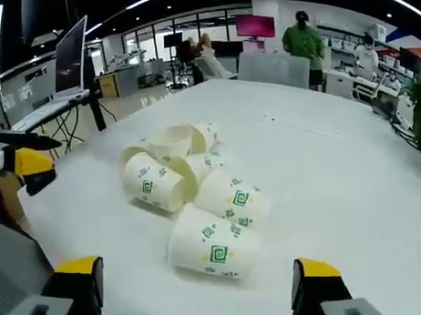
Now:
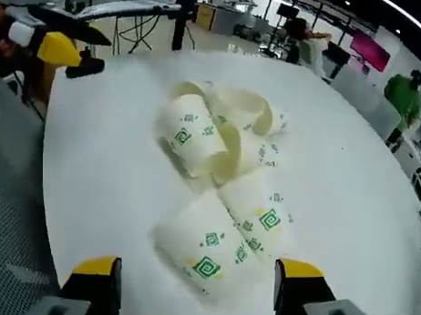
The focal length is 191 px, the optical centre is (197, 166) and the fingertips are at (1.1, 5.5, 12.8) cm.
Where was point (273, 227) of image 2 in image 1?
[246, 201]
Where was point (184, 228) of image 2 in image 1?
[183, 236]
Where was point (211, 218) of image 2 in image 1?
[197, 219]
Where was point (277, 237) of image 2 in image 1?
[254, 206]
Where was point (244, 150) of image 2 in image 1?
[194, 168]
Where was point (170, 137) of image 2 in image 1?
[140, 194]
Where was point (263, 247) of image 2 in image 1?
[251, 219]
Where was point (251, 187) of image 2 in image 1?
[213, 187]
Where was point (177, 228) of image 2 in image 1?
[179, 240]
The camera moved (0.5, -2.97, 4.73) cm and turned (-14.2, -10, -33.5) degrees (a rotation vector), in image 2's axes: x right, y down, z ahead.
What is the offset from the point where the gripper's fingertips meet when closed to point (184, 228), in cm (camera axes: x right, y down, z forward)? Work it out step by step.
Same point in image 1: (183, 236)
Lens distortion: small
Corrected for the turn = (183, 236) rotated by (14.2, 10, 33.5) degrees = (193, 179)
Disparity in y = 179 - 228 = -49 px
Pixels from centre = 179 - 166 = 13 px
Depth = (focal length * move down - pixels from centre * move ahead) / disparity = (191 * (-2.97) - 13 * 4.73) / (-49) = (-567.27 - 61.49) / (-49) = -628.76 / (-49) = 12.8 cm
Right of the camera = (x - centre x) * depth / focal length = (184 - 197) * 12.8 / 191 = -0.9 cm
Down from the camera = (y - centre y) * depth / focal length = (228 - 166) * 12.8 / 191 = 4.2 cm
Offset = (right, down, depth) - fingertips = (-0.9, 4.2, 12.8) - (1.1, 5.5, 12.8) = (-2.0, -1.3, 0.0) cm
Between the fingers? maybe
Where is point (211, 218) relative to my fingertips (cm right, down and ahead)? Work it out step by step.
Same point in image 1: (197, 219)
Lens distortion: small
Corrected for the turn = (197, 219) rotated by (14.2, 10, 33.5) degrees = (213, 174)
Disparity in y = 174 - 218 = -44 px
Pixels from centre = 174 - 166 = 8 px
Depth = (focal length * move down - pixels from centre * move ahead) / disparity = (191 * (-2.97) - 8 * 4.73) / (-44) = (-567.27 - 37.84) / (-44) = -605.11 / (-44) = 13.8 cm
Right of the camera = (x - centre x) * depth / focal length = (211 - 197) * 13.8 / 191 = 1.0 cm
Down from the camera = (y - centre y) * depth / focal length = (218 - 166) * 13.8 / 191 = 3.8 cm
Offset = (right, down, depth) - fingertips = (1.0, 3.8, 13.8) - (1.1, 5.5, 12.8) = (-0.1, -1.7, 1.0) cm
Between the fingers? maybe
